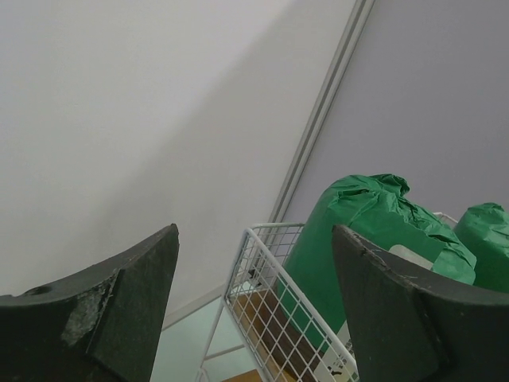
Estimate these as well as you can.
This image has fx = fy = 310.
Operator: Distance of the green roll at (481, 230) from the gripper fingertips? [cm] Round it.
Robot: 21
